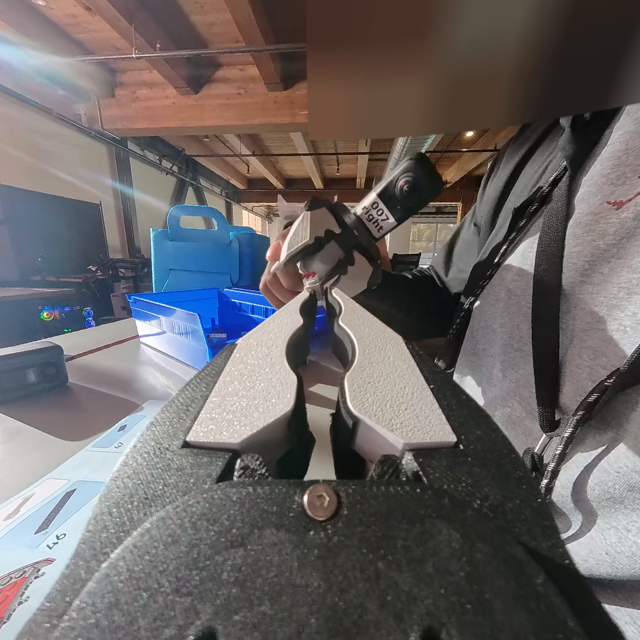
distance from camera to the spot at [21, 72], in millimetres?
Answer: 3248 millimetres
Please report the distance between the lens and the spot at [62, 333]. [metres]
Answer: 2.857 metres
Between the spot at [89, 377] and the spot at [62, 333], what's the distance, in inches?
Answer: 134.8 inches
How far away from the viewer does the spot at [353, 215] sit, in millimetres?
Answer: 291 millimetres
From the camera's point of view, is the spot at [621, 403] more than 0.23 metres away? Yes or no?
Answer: No
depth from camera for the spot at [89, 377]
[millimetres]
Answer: 407 millimetres
